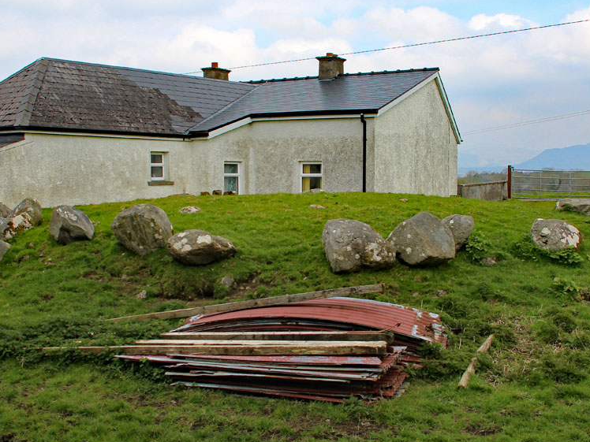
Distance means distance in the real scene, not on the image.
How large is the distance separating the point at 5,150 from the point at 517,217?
15.9m

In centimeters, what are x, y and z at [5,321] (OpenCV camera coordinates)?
(-494, 172, 1028)

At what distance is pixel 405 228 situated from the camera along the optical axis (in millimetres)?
12417

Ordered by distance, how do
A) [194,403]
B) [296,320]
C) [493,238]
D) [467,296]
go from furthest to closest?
[493,238] > [467,296] > [296,320] > [194,403]

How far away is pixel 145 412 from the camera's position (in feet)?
22.9

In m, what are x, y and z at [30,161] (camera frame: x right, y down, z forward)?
(-8.83, -1.98, 20.04)

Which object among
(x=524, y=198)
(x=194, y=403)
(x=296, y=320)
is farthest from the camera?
(x=524, y=198)

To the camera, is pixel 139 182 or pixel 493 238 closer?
pixel 493 238

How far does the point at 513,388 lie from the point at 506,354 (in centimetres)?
110

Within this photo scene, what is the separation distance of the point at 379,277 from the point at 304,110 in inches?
474

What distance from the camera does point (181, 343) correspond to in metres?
8.20

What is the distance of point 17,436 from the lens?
632 centimetres

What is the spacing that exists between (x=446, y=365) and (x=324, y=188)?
1520cm

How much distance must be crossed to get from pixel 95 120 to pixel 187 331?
14.8 m

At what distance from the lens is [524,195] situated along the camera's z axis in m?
33.9

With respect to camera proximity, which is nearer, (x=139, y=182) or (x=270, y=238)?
(x=270, y=238)

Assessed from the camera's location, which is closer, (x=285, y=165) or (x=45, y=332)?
(x=45, y=332)

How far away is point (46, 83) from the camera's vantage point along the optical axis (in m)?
22.6

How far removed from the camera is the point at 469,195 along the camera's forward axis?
101 feet

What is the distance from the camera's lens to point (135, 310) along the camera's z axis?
11515 millimetres

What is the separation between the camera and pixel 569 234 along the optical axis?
13.0 metres

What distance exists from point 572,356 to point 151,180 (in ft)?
59.3

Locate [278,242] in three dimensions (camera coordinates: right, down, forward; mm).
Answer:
(-394, 499, 13977)
